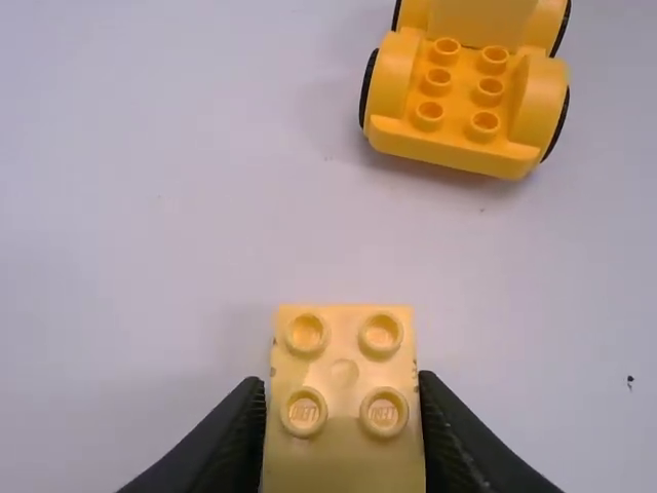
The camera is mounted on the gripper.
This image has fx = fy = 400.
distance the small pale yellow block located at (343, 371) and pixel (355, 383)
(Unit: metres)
0.004 metres
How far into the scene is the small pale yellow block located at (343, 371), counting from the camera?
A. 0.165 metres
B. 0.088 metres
B. 0.088 metres
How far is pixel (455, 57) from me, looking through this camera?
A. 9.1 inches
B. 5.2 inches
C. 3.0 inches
B. 5.2 inches
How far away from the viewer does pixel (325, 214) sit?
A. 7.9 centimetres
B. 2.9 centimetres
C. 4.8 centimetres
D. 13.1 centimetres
D. 13.1 centimetres
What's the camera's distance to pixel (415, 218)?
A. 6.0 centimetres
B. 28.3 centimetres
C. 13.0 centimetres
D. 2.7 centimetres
C. 13.0 centimetres
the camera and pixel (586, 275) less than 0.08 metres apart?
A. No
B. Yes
A. No
